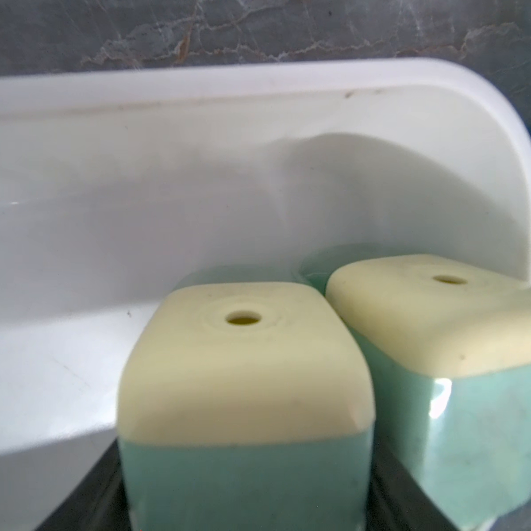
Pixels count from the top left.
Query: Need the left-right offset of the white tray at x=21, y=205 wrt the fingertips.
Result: 3.3 inches left
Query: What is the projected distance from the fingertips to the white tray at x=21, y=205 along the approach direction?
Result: 1.8 inches
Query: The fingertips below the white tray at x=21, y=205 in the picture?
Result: yes
